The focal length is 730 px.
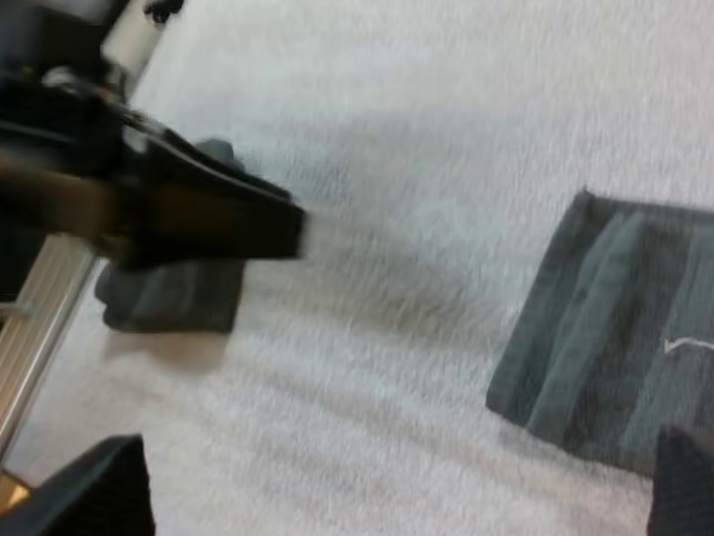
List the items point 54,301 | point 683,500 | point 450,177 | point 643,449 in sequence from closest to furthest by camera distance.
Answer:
point 683,500, point 643,449, point 450,177, point 54,301

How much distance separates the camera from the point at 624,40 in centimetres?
43.2

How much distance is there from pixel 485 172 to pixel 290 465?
0.220 m

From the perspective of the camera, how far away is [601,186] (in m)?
0.408

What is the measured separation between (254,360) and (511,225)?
0.664 feet

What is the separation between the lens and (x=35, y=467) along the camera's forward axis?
0.615m

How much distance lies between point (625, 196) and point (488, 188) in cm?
8.2

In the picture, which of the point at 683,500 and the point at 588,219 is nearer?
the point at 683,500

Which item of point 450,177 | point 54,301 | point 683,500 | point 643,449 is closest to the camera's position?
point 683,500

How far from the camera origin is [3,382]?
2.239ft

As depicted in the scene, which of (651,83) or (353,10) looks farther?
(353,10)

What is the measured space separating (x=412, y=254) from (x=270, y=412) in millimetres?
142

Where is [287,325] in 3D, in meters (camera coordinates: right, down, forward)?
(-0.048, 0.040, 0.505)

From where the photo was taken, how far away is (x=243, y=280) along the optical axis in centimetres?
54.7

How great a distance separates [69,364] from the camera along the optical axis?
636 millimetres

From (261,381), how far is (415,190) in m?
0.166

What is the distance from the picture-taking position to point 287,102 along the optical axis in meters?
0.581

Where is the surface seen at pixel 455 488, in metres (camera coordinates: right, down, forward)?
(0.053, 0.119, 0.392)

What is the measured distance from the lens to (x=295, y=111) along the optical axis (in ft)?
1.878

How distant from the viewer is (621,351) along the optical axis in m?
0.364

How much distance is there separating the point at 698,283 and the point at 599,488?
4.33 inches

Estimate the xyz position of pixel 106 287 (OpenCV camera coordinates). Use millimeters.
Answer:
(-208, 16, 614)

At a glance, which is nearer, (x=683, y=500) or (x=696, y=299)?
(x=683, y=500)
